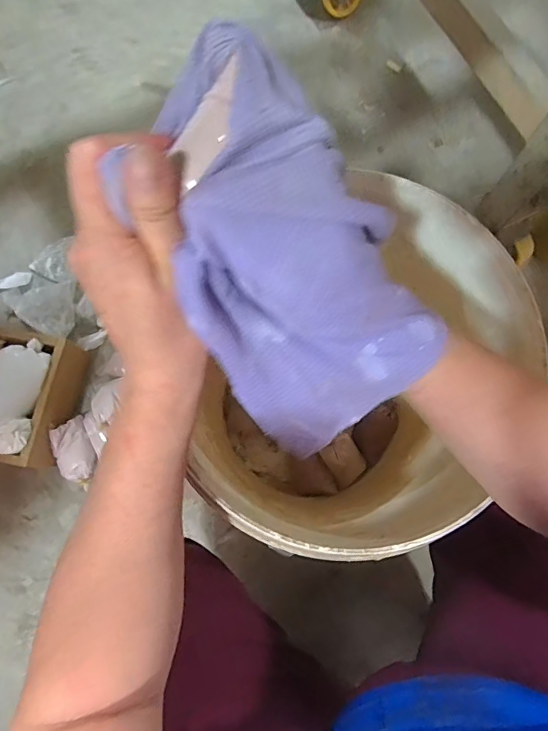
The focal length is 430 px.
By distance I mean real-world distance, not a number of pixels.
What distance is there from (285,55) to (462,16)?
0.37 meters

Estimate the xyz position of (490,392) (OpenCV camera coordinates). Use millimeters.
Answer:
(117, 15, 231)

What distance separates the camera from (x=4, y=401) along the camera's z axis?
574 mm

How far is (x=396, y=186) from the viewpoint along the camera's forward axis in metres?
0.36

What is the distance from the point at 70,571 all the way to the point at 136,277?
0.17m

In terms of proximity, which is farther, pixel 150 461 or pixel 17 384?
pixel 17 384

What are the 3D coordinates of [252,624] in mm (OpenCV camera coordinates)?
(-18, 220, 363)

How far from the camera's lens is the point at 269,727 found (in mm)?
329

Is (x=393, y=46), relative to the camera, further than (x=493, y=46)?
Yes

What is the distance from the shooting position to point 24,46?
830 mm

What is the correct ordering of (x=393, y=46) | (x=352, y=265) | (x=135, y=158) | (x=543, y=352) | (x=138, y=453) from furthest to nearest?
(x=393, y=46) → (x=543, y=352) → (x=138, y=453) → (x=352, y=265) → (x=135, y=158)

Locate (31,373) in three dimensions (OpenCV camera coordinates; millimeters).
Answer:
(-344, 11, 608)

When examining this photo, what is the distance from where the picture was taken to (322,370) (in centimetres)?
23.7

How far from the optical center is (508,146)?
77.2 cm

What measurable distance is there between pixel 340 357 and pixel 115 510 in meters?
0.15

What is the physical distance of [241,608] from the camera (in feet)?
1.20

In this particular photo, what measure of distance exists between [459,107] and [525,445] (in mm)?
789

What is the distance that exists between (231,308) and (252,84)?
0.311 feet

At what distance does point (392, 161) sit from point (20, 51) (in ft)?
2.44

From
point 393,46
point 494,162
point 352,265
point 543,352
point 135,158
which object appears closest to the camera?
point 135,158

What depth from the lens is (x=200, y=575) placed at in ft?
1.20

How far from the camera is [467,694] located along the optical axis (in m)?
0.32

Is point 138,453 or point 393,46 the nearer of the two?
point 138,453
